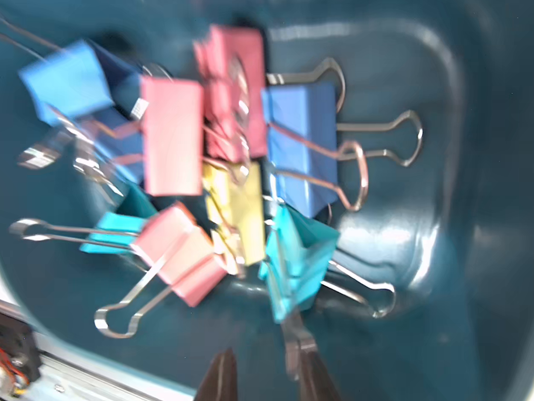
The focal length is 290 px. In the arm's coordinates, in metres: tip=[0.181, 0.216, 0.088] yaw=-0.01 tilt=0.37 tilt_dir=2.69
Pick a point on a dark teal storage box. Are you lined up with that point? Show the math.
Dark teal storage box: at (487, 40)
Spot straight below the gripper: (305, 298)
Error right in the image ≈ 0.056 m
Error up in the image ≈ 0.097 m
Image right, in the arm's axes = (cos(yaw), sin(yaw)) = (cos(-0.01), sin(-0.01)) = (1.000, -0.010)
Image up, in the arm's axes = (-sin(yaw), cos(yaw)) = (0.010, 1.000)
Move = error right × image right + error up × image up = 0.056 × (1.000, -0.010) + 0.097 × (0.010, 1.000) = (0.057, 0.096) m
Target = tip + move = (0.181, 0.216) + (0.057, 0.096) = (0.238, 0.312) m
Distance to move = √(0.057² + 0.096²) = 0.112 m
Lined up (within 0.02 m)? 0.112 ≥ 0.02, so no
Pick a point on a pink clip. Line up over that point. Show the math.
Pink clip: at (231, 51)
Spot straight below the gripper: (305, 298)
Error right in the image ≈ -0.042 m
Error up in the image ≈ 0.099 m
Image right, in the arm's axes = (cos(yaw), sin(yaw)) = (cos(-0.01), sin(-0.01)) = (1.000, -0.010)
Image up, in the arm's axes = (-sin(yaw), cos(yaw)) = (0.010, 1.000)
Move = error right × image right + error up × image up = -0.042 × (1.000, -0.010) + 0.099 × (0.010, 1.000) = (-0.041, 0.099) m
Target = tip + move = (0.181, 0.216) + (-0.041, 0.099) = (0.140, 0.315) m
Distance to move = √((-0.041)² + 0.099²) = 0.107 m
Lined up already (within 0.02 m)? 0.107 ≥ 0.02, so no
